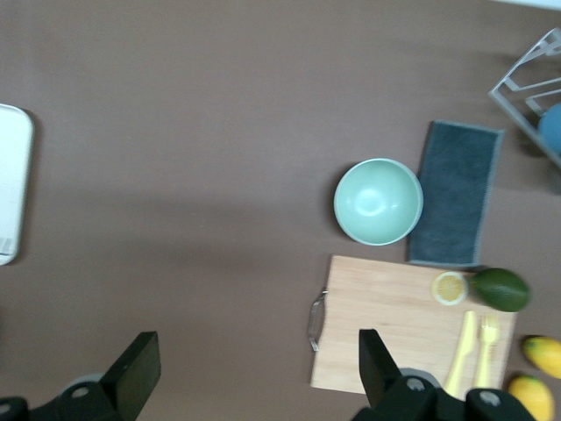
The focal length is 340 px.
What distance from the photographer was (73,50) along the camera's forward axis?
540 mm

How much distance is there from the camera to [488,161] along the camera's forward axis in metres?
0.561

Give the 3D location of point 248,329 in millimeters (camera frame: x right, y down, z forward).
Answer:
(-59, 203, 586)

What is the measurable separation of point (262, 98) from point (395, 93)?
0.218m

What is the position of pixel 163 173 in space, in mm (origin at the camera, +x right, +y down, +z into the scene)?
(-197, -64, 560)

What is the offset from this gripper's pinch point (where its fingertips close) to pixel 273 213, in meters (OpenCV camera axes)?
(-0.004, -0.057, 0.405)

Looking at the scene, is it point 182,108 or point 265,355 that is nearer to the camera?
point 182,108

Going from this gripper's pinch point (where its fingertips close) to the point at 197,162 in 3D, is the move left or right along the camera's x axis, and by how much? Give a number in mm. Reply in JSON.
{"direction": "left", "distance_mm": 129}

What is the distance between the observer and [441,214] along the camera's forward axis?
569 millimetres

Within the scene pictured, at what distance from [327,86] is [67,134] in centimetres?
43.4

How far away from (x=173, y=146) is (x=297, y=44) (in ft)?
0.851

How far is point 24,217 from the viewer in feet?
1.849

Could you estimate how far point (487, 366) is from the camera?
1.916 feet

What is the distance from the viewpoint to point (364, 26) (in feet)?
1.779

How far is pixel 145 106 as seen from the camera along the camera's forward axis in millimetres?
550

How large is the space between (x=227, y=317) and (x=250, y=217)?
17.8 cm

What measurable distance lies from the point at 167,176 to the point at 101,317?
0.270 metres

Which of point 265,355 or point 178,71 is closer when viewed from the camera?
point 178,71

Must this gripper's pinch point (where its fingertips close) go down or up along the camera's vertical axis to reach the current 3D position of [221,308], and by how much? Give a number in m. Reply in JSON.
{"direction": "down", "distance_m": 0.106}

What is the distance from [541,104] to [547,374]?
47.0 centimetres

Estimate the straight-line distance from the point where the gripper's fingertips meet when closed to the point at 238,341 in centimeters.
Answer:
45.9

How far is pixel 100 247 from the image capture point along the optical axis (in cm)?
57.0

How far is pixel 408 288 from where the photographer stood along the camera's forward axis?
1.877 feet

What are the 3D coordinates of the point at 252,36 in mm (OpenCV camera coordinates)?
(-48, -282, 541)
